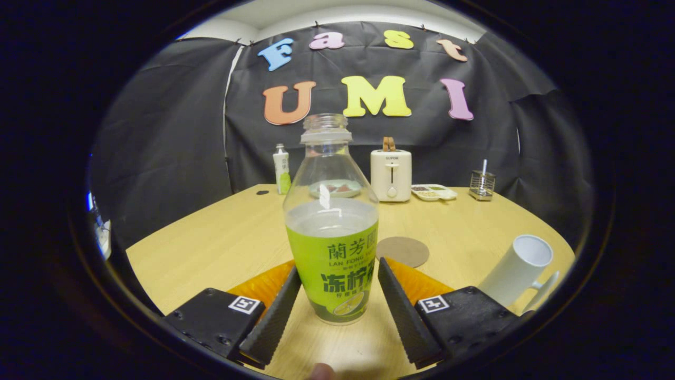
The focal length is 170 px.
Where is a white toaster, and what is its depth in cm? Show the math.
Position in the image: (390, 162)
Opposite edges: (370, 175), (411, 175)
Size in the image = 411 - 370 = 41 px
Physical size ~ 11.8 cm
Distance from the camera = focal length * physical size / size in the image = 170 * 11.8 / 41 = 48.9 cm
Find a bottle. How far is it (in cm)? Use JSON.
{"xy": [331, 198], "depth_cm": 9.0}
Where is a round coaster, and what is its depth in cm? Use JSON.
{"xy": [406, 249], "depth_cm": 24.8}
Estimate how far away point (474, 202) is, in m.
0.448
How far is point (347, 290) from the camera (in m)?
0.099
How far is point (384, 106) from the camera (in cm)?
67.9
